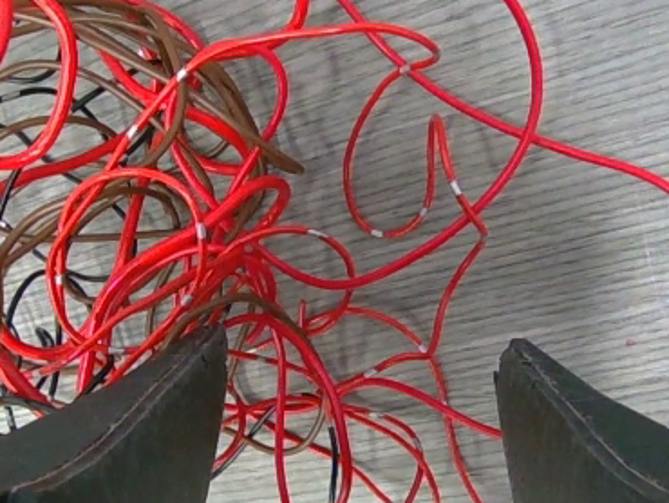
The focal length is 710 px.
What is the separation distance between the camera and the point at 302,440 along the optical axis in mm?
179

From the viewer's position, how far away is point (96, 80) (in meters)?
0.172

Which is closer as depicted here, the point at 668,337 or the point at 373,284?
the point at 668,337

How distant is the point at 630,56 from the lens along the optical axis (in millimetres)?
145

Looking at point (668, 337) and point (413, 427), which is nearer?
point (668, 337)

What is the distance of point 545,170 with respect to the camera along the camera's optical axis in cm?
15.3

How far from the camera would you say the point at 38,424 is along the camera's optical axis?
0.316 ft

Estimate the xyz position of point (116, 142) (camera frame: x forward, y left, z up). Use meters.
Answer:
(0.170, 0.051, 0.026)

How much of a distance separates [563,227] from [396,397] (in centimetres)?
5.7

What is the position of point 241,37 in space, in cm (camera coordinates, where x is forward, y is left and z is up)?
(17.2, 2.2, 5.1)

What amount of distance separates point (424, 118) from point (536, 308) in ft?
0.164

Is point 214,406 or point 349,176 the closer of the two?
point 214,406

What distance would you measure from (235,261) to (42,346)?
81 millimetres

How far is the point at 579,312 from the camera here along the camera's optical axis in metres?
0.155

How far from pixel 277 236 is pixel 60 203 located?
2.23 inches

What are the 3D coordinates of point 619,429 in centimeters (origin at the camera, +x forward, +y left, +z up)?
(9.1, -3.8, -2.4)

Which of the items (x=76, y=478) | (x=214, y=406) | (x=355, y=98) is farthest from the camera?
(x=355, y=98)

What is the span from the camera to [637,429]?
9.2 centimetres

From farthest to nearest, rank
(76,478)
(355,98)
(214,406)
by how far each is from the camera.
(355,98), (214,406), (76,478)

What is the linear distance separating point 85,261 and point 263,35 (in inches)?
3.21

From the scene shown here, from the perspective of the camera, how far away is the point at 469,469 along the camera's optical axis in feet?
0.555

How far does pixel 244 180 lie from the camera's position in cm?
16.1

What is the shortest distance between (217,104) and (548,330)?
0.302 ft
